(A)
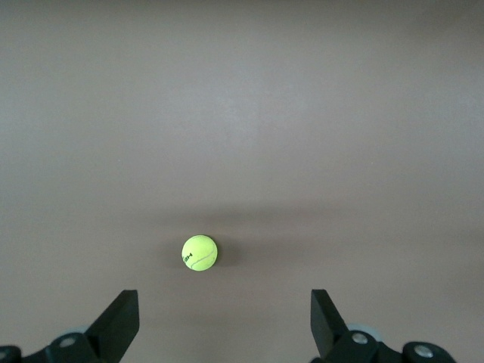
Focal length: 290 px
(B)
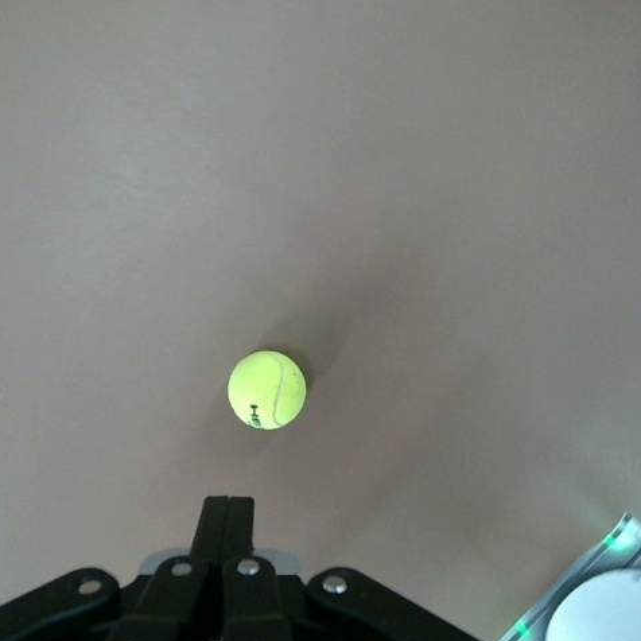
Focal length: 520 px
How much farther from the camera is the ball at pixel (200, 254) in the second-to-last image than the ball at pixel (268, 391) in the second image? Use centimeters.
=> 11 cm
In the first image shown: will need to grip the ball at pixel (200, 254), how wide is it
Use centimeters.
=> 7 cm
